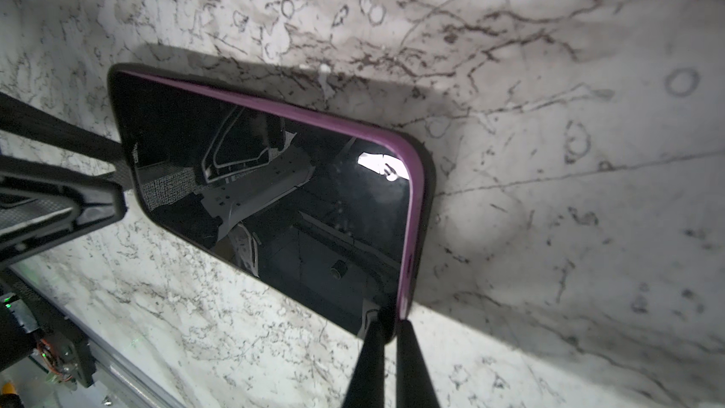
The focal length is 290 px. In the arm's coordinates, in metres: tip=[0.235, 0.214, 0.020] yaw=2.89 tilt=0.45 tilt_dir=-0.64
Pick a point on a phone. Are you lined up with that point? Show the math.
Phone: pixel (296, 190)
Spot straight below the gripper: (404, 305)
Gap right in the picture ≈ -0.039 m
Gap up in the picture ≈ 0.040 m
Picture right, in the arm's axes = (cos(yaw), sin(yaw)) = (cos(2.89), sin(2.89)) = (-0.969, 0.249)
Picture up, in the arm's axes = (-sin(yaw), cos(yaw)) = (-0.249, -0.969)
Move = gap right × picture right + gap up × picture up = -0.039 × (-0.969, 0.249) + 0.040 × (-0.249, -0.969) = (0.028, -0.048) m
Goal = tip + move = (0.235, 0.214) + (0.028, -0.048) = (0.263, 0.166) m
Distance to move = √(0.028² + (-0.048)²) = 0.056 m
Lined up (within 0.02 m)? 0.056 ≥ 0.02, so no
